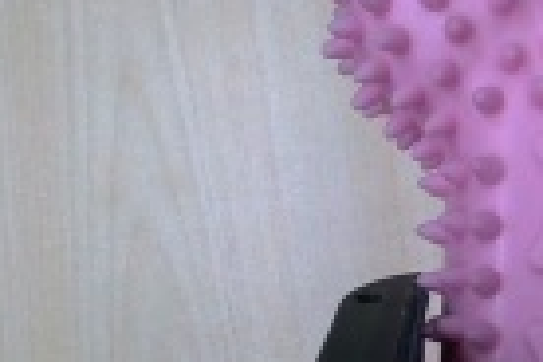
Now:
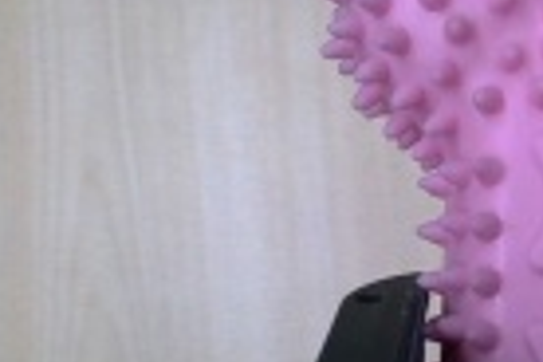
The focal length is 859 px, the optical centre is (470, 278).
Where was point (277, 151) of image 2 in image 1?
hidden
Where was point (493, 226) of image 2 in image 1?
moved
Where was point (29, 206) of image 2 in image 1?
[48, 117]
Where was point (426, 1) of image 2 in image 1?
moved
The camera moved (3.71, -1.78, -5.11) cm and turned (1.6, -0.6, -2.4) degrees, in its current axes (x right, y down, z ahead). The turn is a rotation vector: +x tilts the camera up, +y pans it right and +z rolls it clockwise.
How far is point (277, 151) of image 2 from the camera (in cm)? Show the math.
Match in image 1: hidden, so can't triangulate
Estimated depth ≈ 27.3 cm
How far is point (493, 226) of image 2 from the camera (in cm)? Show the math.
Match in image 1: it moved, so can't triangulate
Estimated depth ≈ 7.5 cm
